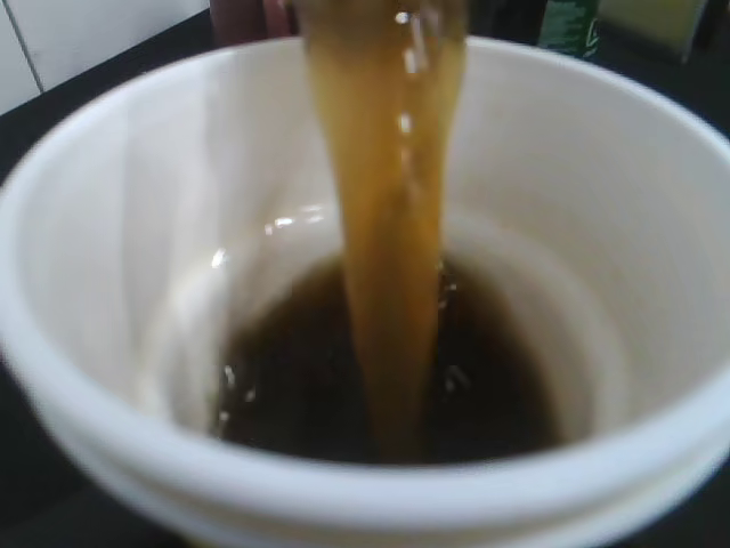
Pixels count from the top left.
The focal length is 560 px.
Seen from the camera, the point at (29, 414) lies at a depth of 7.5 in.
